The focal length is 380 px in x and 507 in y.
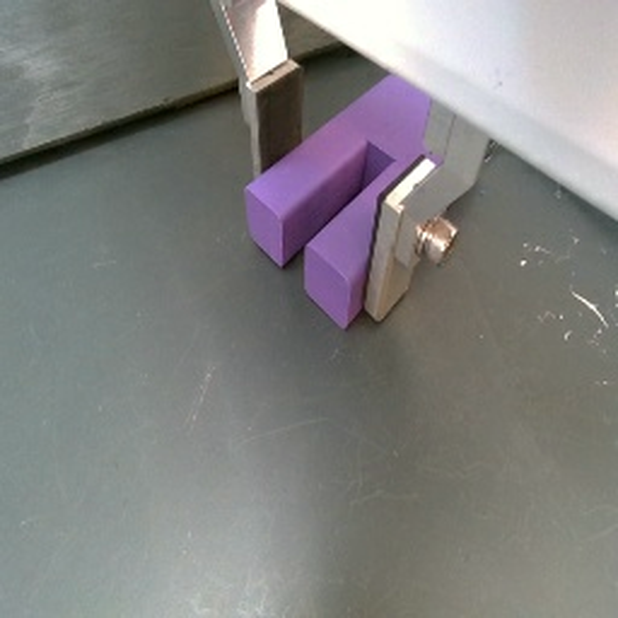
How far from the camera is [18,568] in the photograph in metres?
0.101

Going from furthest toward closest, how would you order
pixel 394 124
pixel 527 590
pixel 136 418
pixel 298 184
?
1. pixel 394 124
2. pixel 298 184
3. pixel 136 418
4. pixel 527 590

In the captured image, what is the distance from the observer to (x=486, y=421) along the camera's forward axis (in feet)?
0.385

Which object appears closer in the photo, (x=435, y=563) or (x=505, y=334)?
(x=435, y=563)

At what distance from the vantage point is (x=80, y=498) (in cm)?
11.0

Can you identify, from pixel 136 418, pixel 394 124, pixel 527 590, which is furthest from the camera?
pixel 394 124

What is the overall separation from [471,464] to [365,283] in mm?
54

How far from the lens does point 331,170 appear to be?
153 millimetres

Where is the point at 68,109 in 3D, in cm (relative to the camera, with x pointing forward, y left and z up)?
(18.9, 11.8, 7.7)

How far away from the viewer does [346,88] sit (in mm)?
222

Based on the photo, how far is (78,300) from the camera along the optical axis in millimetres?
147

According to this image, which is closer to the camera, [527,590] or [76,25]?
[527,590]

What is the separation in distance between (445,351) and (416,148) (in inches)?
2.70

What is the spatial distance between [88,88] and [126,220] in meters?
0.066

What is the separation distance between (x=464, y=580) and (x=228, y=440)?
0.071 meters

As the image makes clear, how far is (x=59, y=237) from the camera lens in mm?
166

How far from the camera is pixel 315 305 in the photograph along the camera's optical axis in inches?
5.60

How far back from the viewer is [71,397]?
0.414 ft

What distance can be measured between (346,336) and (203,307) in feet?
0.178

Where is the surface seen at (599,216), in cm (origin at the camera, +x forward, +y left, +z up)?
(16.2, -12.9, 3.1)

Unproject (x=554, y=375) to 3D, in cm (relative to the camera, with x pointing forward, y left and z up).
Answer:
(12.5, -8.4, -1.6)

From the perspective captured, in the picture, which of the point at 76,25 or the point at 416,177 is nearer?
the point at 416,177
